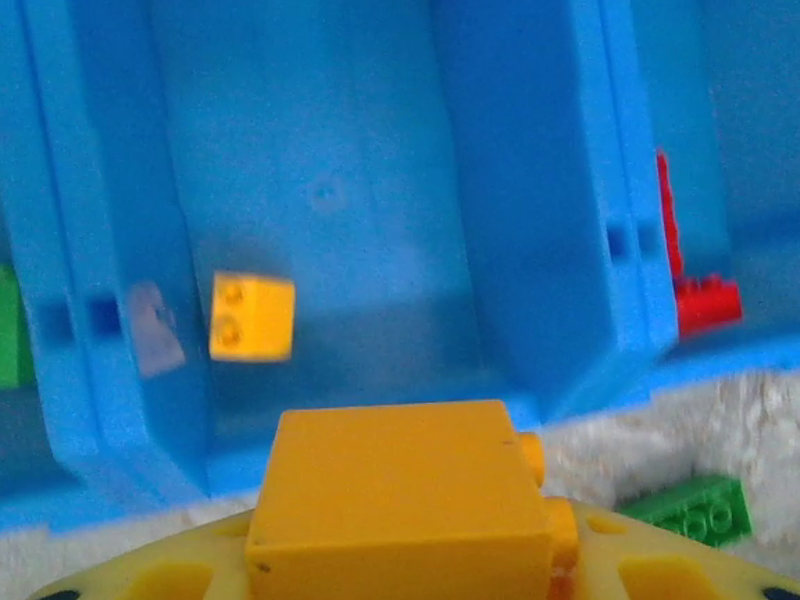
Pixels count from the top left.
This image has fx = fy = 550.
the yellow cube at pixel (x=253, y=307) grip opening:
3cm
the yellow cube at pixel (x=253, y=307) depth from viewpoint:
21cm
